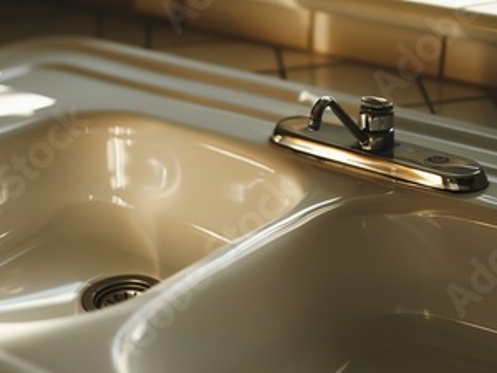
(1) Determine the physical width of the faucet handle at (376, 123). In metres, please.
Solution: The faucet handle at (376, 123): about 0.037 m.
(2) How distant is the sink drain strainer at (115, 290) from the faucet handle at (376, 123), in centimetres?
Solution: Straight line: 39.8 cm.
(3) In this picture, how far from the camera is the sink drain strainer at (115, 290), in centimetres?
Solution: It's about 206.2 cm away.
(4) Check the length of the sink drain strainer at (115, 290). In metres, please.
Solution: 0.099 m.
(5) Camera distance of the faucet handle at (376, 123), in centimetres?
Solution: It's about 192.7 cm away.
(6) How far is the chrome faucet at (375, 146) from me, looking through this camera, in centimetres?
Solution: Maybe 193.3 cm.
